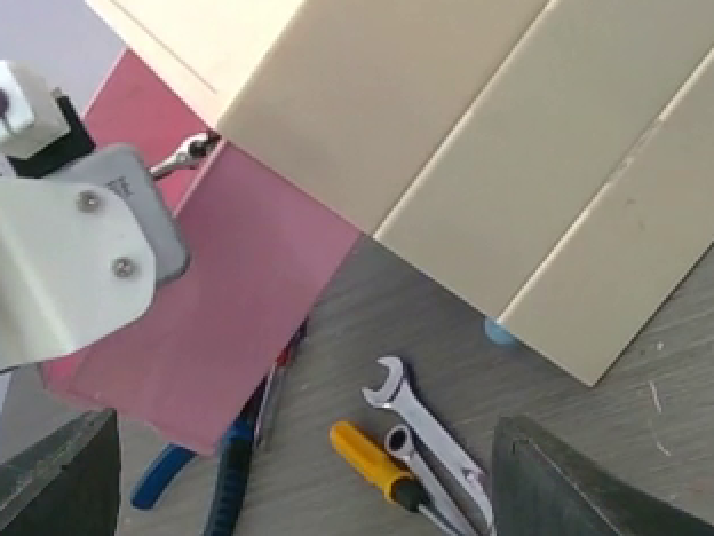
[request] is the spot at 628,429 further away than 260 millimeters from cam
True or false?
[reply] true
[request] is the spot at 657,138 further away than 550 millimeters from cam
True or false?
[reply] false
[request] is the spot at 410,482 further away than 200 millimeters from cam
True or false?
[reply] true
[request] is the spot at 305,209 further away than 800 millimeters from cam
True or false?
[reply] false
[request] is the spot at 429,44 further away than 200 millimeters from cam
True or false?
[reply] true
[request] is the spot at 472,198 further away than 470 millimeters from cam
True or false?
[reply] false
